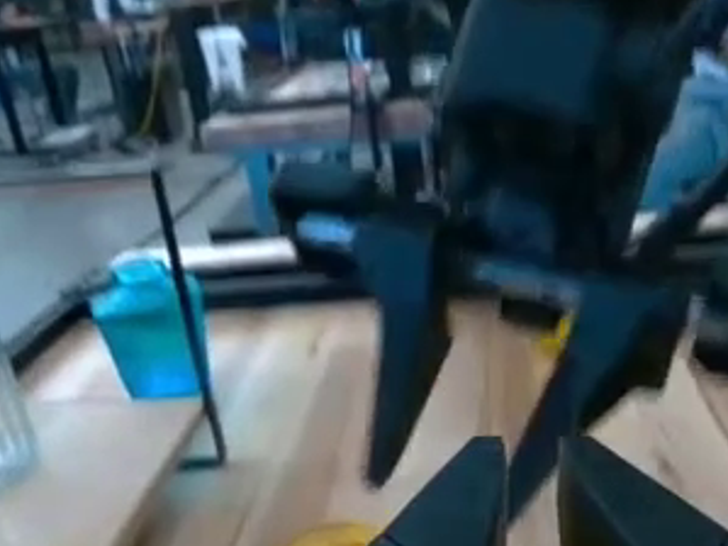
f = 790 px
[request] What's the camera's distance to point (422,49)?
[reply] 174.4 cm
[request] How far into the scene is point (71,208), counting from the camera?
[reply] 458.6 cm
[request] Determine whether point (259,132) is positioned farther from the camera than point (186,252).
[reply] yes
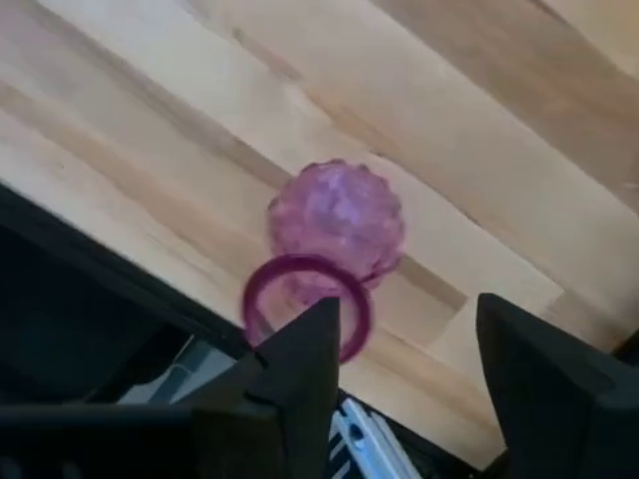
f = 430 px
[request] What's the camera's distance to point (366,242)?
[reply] 16.5 cm
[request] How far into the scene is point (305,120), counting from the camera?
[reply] 21.2 cm
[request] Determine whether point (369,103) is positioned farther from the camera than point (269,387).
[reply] yes
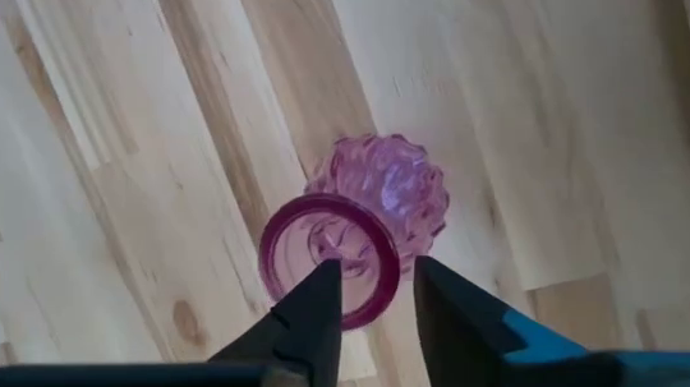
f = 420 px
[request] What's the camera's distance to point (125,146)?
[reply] 24.3 cm
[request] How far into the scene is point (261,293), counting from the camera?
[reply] 24.0 cm
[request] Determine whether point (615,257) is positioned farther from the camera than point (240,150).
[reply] no
